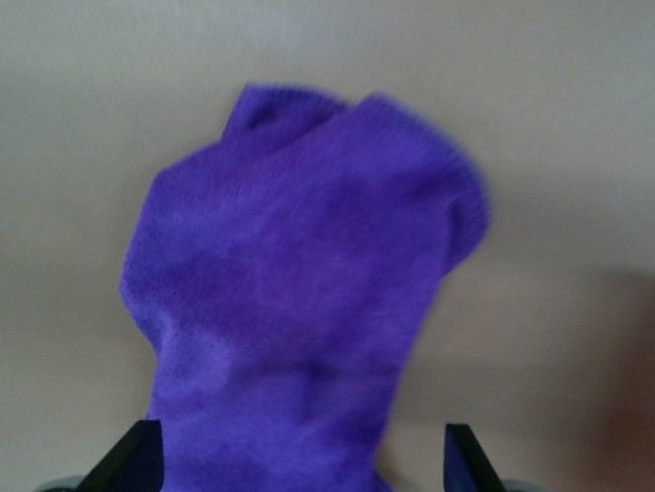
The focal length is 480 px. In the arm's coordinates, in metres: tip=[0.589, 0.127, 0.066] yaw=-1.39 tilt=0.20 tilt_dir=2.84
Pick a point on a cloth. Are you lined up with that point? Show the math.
Cloth: pixel (300, 319)
Spot straight below the gripper: (324, 360)
Gap right in the picture ≈ -0.010 m
Gap up in the picture ≈ 0.021 m
Picture right, in the arm's axes = (cos(yaw), sin(yaw)) = (cos(-1.39), sin(-1.39)) = (0.180, -0.984)
Picture up, in the arm's axes = (-sin(yaw), cos(yaw)) = (0.984, 0.180)
Move = gap right × picture right + gap up × picture up = -0.010 × (0.180, -0.984) + 0.021 × (0.984, 0.180) = (0.019, 0.014) m
Goal = tip + move = (0.589, 0.127) + (0.019, 0.014) = (0.608, 0.141) m
Distance to move = √(0.019² + 0.014²) = 0.024 m
Lined up (within 0.02 m)? 0.024 ≥ 0.02, so no
